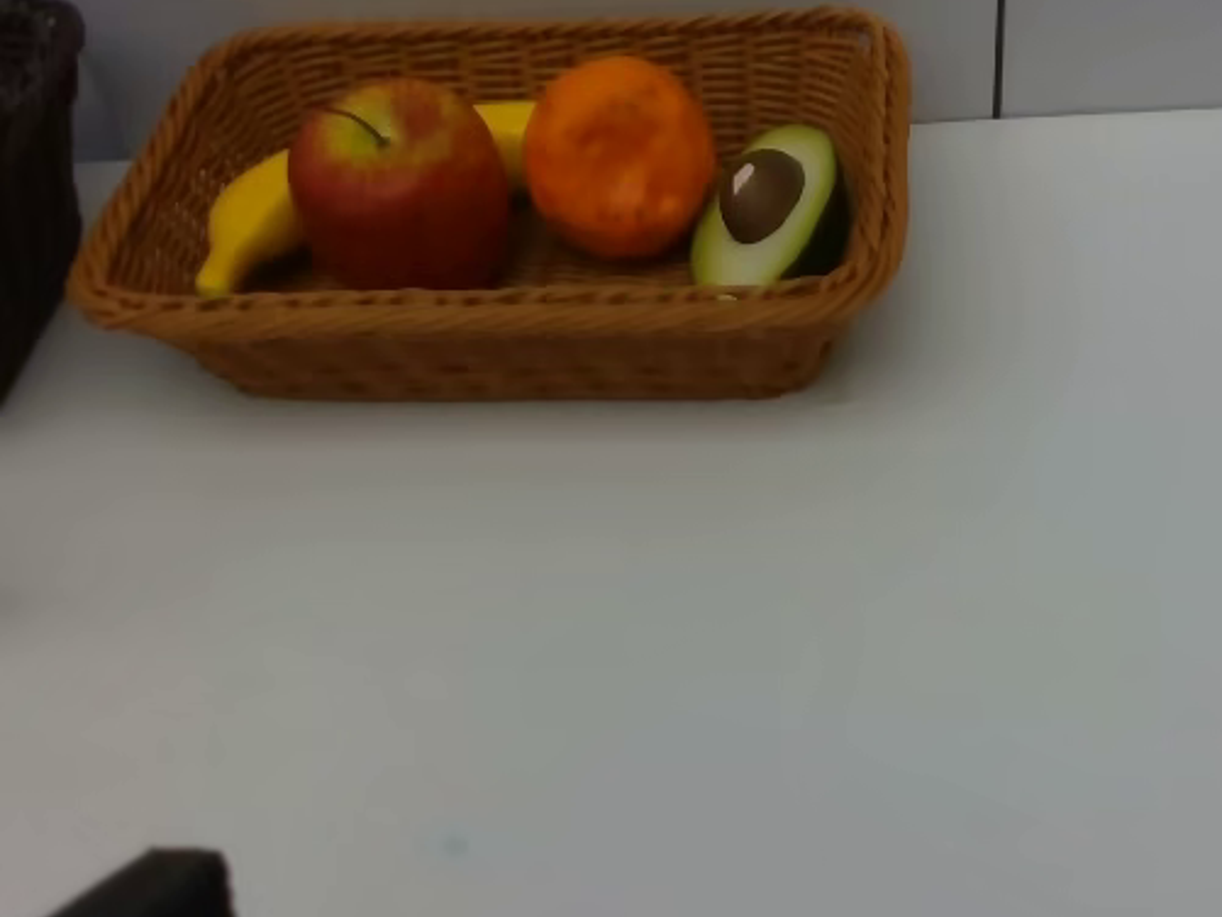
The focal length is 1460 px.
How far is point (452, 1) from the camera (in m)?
0.628
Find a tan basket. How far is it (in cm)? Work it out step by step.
Pixel: (491, 352)
Edge pixels: (105, 209), (907, 202)
Size in the image = √((907 − 105)² + (209 − 202)²) = 802 px
True size ≈ 29.3 cm
Depth = focal length × true size / size in the image = 1460 × 29.3 / 802 = 53.3 cm
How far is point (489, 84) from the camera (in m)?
0.622
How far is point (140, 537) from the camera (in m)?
0.527
